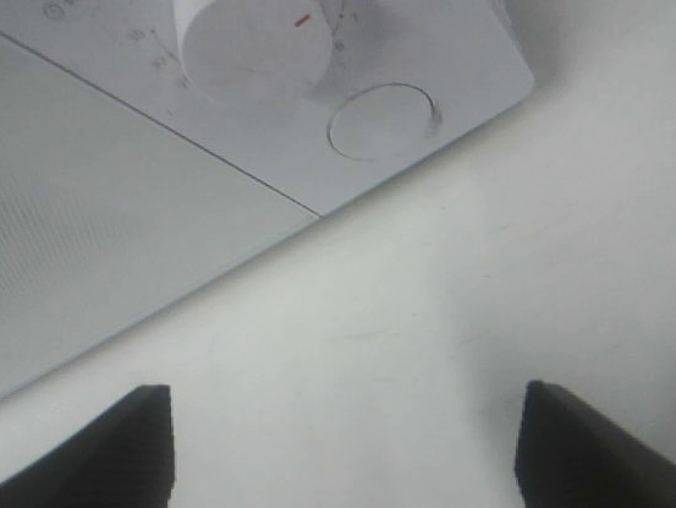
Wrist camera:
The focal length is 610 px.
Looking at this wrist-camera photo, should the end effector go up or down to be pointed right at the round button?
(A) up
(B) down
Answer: (A) up
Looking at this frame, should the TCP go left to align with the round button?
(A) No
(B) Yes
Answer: (A) No
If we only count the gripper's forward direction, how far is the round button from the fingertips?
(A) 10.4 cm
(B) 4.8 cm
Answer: (A) 10.4 cm
